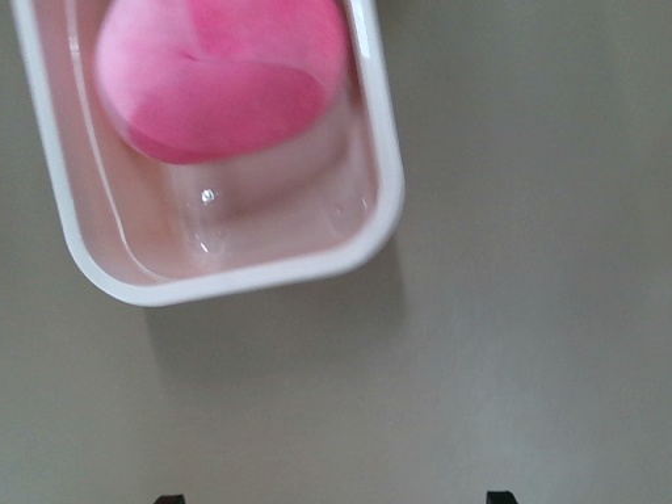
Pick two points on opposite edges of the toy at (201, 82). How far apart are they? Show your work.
Physical size ≈ 17.1 cm
Endpoints: (96, 82), (341, 82)
Size in the image = 341 − 96 = 245 px
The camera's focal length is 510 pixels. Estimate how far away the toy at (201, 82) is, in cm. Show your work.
Depth = focal length × physical size ÷ size in the image = 510 × 17.1 ÷ 245 = 35.6 cm
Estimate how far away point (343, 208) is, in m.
0.465
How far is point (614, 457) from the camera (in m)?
0.468
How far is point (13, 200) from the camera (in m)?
0.498
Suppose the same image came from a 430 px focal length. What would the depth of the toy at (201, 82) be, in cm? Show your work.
Depth = focal length × physical size ÷ size in the image = 430 × 17.1 ÷ 245 = 30.0 cm
